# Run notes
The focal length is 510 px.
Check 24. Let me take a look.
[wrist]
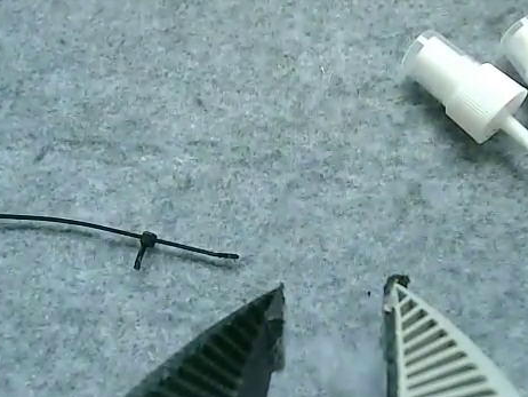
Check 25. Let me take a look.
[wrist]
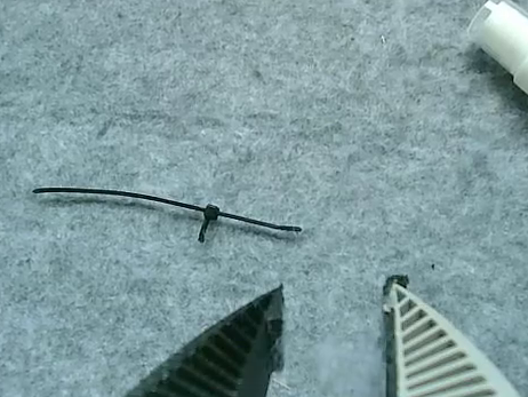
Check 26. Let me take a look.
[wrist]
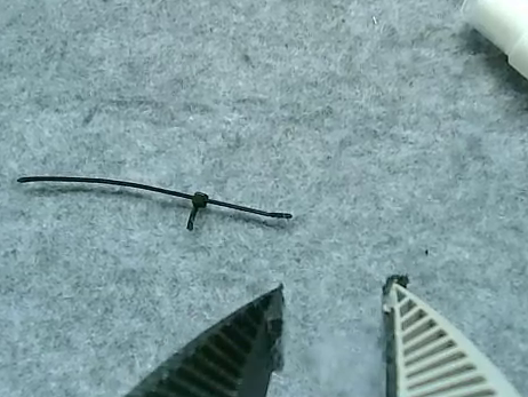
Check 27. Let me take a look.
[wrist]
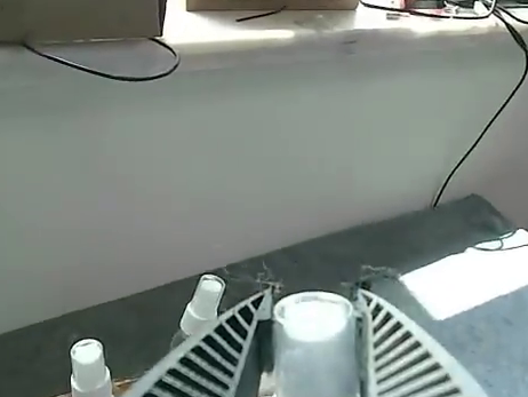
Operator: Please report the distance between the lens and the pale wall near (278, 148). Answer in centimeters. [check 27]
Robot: 53.8
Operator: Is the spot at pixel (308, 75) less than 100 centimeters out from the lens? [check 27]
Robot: yes
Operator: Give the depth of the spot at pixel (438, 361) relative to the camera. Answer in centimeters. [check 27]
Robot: 9.2
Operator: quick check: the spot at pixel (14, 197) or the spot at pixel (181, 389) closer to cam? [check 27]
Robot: spot at pixel (181, 389)
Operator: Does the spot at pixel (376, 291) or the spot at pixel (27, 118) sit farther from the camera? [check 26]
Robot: spot at pixel (27, 118)
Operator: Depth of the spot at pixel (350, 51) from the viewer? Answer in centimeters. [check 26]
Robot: 19.5
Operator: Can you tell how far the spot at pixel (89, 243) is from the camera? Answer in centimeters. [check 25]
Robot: 20.7
